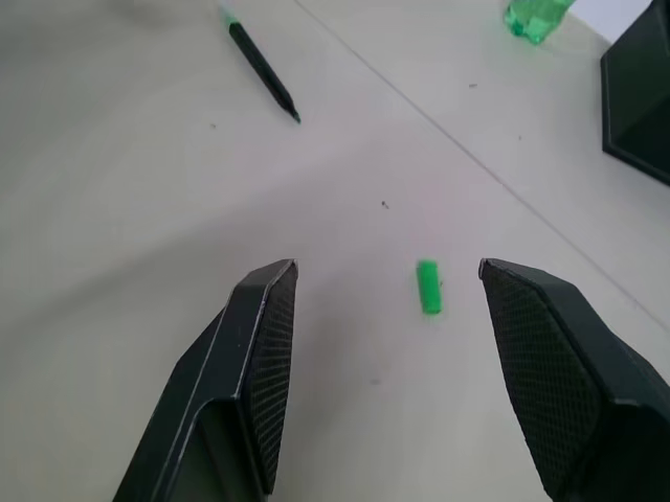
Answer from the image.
From the viewpoint of this photo, the cap @ x=428, y=288 is 22.0cm away.
The depth of pixel x=556, y=471 is 6.7cm.
As the crow flies, pixel x=556, y=471 to the cap @ x=428, y=288 is 15.4cm.
The depth of pixel x=441, y=154 is 29.9cm.
Seen from the camera, pixel x=281, y=128 lies at a depth of 25.8cm.
The camera is separated from pixel x=414, y=305 by 21.1cm.
